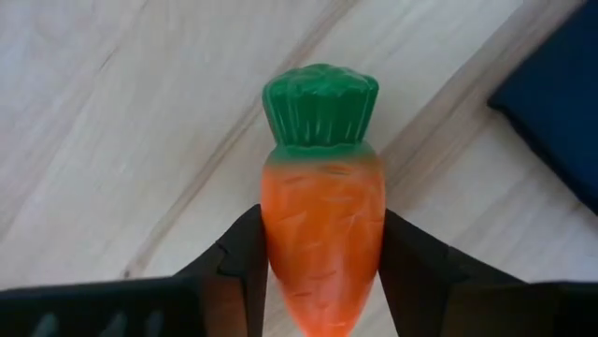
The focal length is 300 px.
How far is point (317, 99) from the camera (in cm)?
8.1
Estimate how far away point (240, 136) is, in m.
0.110
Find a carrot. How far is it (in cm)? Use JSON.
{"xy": [322, 178], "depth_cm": 8.1}
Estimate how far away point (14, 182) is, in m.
0.118
